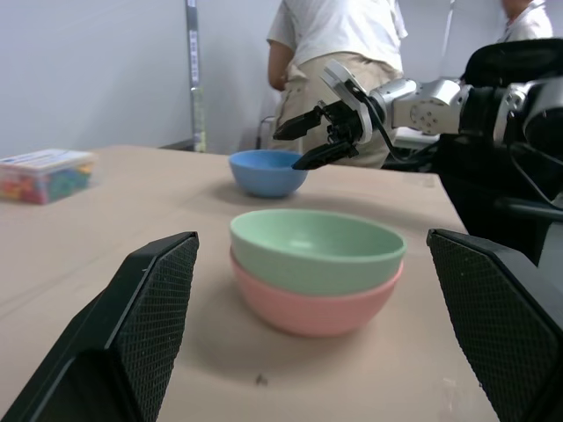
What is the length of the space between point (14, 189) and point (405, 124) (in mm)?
578

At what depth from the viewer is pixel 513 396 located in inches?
2.58

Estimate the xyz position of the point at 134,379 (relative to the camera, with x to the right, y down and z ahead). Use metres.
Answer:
(-0.027, 0.030, 0.061)

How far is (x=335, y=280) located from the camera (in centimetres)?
22.2

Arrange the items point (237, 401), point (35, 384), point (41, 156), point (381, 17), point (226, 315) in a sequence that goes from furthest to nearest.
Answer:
point (381, 17) > point (41, 156) > point (226, 315) > point (237, 401) > point (35, 384)

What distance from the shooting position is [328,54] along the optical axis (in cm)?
96.8

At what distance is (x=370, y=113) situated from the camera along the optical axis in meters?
0.44

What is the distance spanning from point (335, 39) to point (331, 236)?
2.701 ft

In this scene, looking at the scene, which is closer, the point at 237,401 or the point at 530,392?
the point at 530,392

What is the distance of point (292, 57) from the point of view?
1.10 meters

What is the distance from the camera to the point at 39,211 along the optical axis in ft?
1.58

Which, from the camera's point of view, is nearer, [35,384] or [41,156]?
[35,384]

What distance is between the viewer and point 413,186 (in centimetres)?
65.2

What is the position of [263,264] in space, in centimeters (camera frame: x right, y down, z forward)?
(-1.3, 3.4, 23.1)

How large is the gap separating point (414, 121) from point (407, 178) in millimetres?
269

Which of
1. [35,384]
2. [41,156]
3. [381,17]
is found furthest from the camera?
[381,17]

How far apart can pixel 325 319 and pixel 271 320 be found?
41 millimetres

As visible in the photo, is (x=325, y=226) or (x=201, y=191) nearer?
(x=325, y=226)

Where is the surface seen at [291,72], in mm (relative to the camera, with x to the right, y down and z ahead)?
(25, -405, 998)

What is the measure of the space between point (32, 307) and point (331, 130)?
1.257 ft

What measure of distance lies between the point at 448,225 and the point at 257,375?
13.43 inches

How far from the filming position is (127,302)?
0.207 ft

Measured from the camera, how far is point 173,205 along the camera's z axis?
51.7 cm
